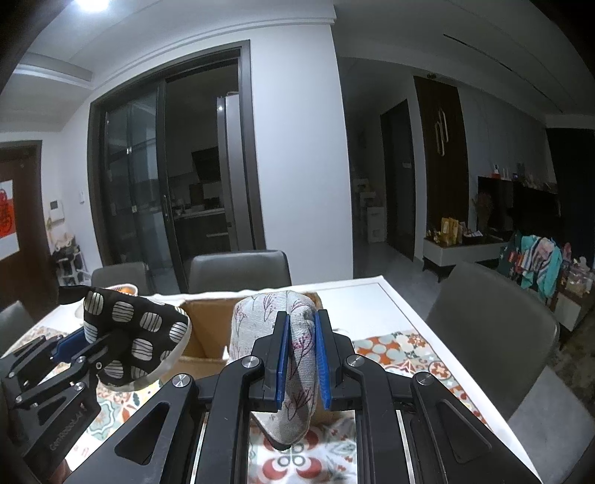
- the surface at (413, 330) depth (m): 0.44
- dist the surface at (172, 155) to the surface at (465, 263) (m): 4.00
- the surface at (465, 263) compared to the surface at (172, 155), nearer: surface at (465, 263)
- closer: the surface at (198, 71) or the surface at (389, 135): surface at (198, 71)
